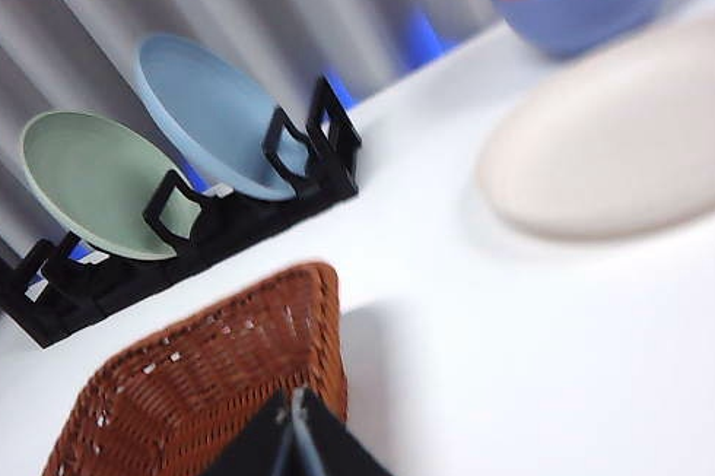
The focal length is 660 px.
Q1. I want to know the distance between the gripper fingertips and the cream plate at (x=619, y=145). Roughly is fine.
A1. 39 cm

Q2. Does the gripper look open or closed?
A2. The gripper looks closed, with its dark tips together.

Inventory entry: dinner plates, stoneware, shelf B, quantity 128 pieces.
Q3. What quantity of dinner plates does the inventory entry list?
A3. The entry lists 128 pieces.

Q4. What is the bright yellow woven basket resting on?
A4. The woven basket is reddish brown, not yellow, and it rests on a white surface.

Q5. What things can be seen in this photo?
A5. Green, blue and cream plates, a black rack, a brown basket, part of a blue object, and a gripper

